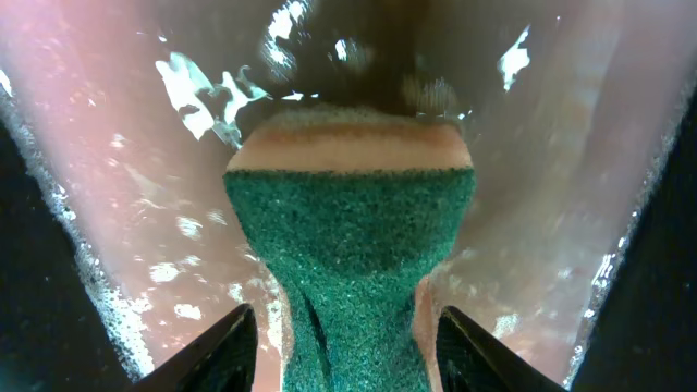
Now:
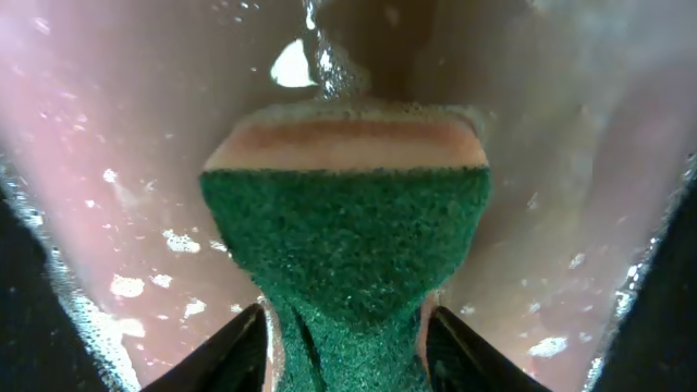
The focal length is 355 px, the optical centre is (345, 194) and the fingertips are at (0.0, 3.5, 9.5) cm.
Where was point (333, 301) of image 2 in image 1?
[339, 286]
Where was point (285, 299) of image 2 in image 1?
[296, 285]
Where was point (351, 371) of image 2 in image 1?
[354, 351]
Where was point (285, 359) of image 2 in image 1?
[294, 342]
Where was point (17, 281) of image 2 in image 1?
[50, 270]
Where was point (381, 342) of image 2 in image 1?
[381, 323]
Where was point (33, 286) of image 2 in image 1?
[63, 275]
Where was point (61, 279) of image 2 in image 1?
[88, 269]
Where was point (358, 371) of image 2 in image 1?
[360, 350]
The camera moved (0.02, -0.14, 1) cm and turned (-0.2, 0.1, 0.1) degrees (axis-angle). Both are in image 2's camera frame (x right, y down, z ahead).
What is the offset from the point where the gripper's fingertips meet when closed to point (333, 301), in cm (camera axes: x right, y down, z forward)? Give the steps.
In image 1: (339, 286)
Lens distortion: small, but there's too little parallax to triangulate reliably
Estimated depth ~ 8.0 cm
Right of the camera = (x - centre x) * depth / focal length = (333 - 345) * 8.0 / 355 = -0.3 cm
Down from the camera = (y - centre y) * depth / focal length = (301 - 194) * 8.0 / 355 = 2.4 cm
From the fingertips = (right, down, depth) - fingertips = (-0.3, 2.4, 8.0) - (0.0, 3.5, 9.5) = (-0.3, -1.1, -1.5) cm
Would the fingertips close on that exact spot? maybe
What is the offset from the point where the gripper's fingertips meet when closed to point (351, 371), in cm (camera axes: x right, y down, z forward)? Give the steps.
In image 1: (354, 351)
Lens distortion: small
Without the rotation = (354, 351) rotated by (0.2, -0.1, -0.1) degrees = (354, 349)
Disparity in y = 349 - 371 = -22 px
Pixels from centre = 349 - 194 = 155 px
Depth = (focal length * move down - pixels from centre * move ahead) / disparity = (355 * (-0.14) - 155 * 1) / (-22) = (-49.7 - 155) / (-22) = -204.7 / (-22) = 9.3 cm
Right of the camera = (x - centre x) * depth / focal length = (351 - 345) * 9.3 / 355 = 0.2 cm
Down from the camera = (y - centre y) * depth / focal length = (371 - 194) * 9.3 / 355 = 4.6 cm
From the fingertips = (right, down, depth) - fingertips = (0.2, 4.6, 9.3) - (0.0, 3.5, 9.5) = (0.2, 1.1, -0.2) cm
Would the fingertips close on that exact spot? maybe
